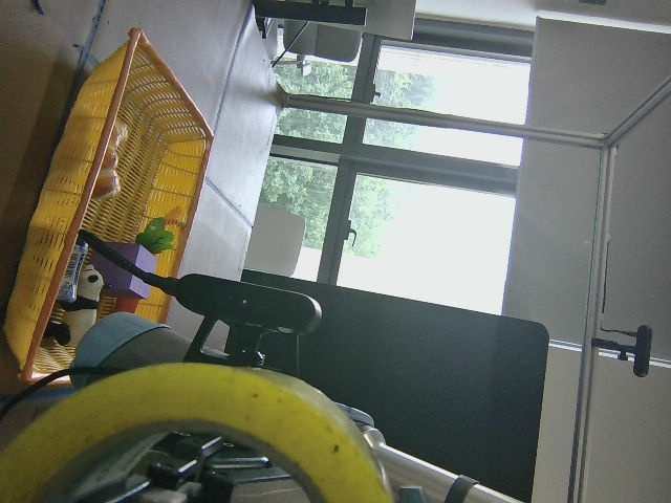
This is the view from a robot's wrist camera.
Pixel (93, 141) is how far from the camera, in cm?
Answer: 52.0 cm
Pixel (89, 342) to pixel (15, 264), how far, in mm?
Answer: 189 mm
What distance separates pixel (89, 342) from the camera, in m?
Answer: 0.396 m
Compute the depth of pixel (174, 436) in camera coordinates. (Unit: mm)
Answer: 189 mm
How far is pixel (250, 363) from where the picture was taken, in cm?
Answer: 31.9 cm
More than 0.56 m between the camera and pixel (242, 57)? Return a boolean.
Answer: true
